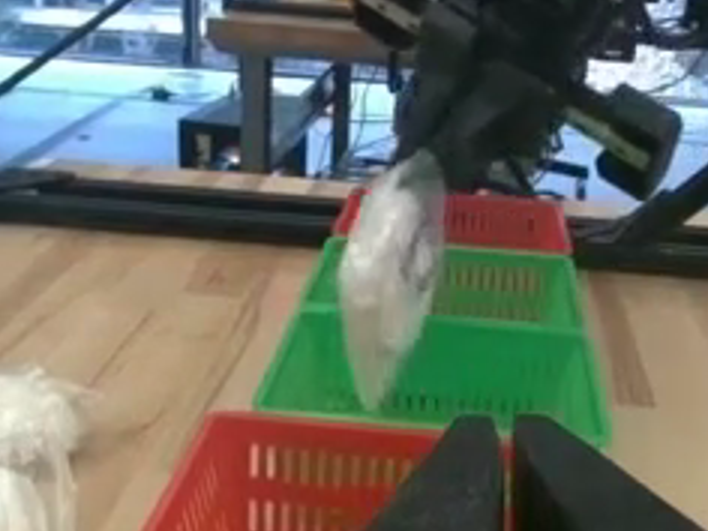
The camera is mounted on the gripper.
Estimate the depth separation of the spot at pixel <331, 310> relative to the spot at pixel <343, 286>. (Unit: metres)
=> The spot at pixel <331, 310> is farther from the camera than the spot at pixel <343, 286> by 0.117 m.
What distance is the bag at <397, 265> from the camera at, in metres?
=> The bag at <397, 265> lies at roughly 0.394 m from the camera.
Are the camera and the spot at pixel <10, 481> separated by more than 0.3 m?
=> yes
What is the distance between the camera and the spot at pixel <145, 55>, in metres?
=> In camera coordinates, the spot at pixel <145, 55> has a depth of 4.423 m.
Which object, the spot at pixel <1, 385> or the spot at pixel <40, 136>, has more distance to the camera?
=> Given the spot at pixel <1, 385> and the spot at pixel <40, 136>, the farther one from the lens is the spot at pixel <40, 136>.
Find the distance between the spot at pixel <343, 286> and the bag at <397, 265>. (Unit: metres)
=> Straight-line distance, the spot at pixel <343, 286> to the bag at <397, 265>: 0.024 m.
